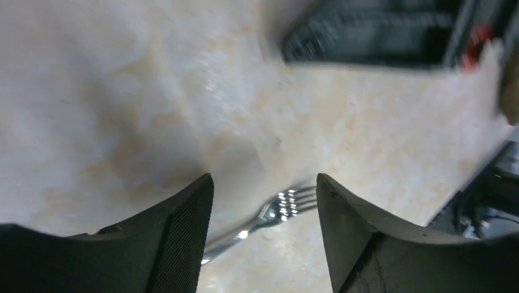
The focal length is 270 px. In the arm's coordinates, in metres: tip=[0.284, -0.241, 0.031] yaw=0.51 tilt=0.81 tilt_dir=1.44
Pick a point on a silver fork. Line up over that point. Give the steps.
Silver fork: at (294, 201)
Spot straight below the gripper: (246, 170)
Error right in the picture ≈ 0.041 m
Error up in the picture ≈ -0.033 m
Picture right, in the arm's axes = (cos(yaw), sin(yaw)) = (cos(0.51), sin(0.51)) = (0.873, 0.488)
Picture up, in the arm's axes = (-sin(yaw), cos(yaw)) = (-0.488, 0.873)
Move = error right · picture right + error up · picture up = 0.041 · (0.873, 0.488) + (-0.033) · (-0.488, 0.873) = (0.052, -0.009) m
New position = tip + move = (0.284, -0.241) + (0.052, -0.009) = (0.336, -0.250) m
Distance to move = √(0.052² + (-0.009)²) = 0.053 m
Lined up already (within 0.02 m)? 0.053 ≥ 0.02, so no
